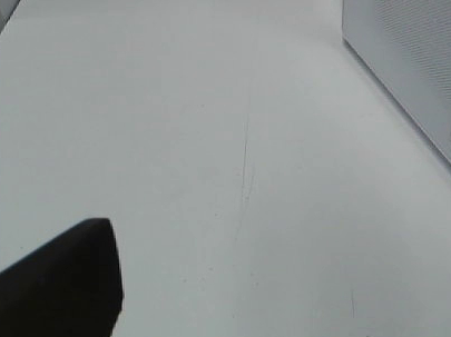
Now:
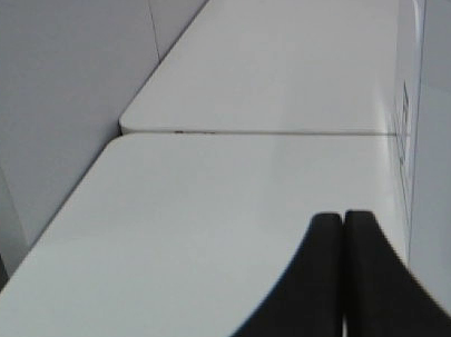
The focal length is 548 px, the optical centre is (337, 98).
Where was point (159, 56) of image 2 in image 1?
out of view
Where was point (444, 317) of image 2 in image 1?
on the gripper
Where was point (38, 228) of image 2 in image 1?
[9, 6]
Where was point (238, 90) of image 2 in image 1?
out of view
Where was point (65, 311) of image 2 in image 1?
[49, 71]
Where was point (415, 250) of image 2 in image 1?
[347, 19]
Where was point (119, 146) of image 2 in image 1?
out of view
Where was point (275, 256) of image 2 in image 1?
[229, 29]
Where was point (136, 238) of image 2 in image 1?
[102, 15]
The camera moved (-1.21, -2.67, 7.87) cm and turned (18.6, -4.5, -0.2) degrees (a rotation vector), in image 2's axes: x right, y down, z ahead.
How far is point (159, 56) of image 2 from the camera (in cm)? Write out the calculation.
Same point in image 1: out of view, so can't triangulate
Depth by eye ≈ 84.0 cm
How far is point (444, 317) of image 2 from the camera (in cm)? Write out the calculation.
Same point in image 1: it moves with the camera, so can't triangulate
Depth by eye ≈ 7.7 cm
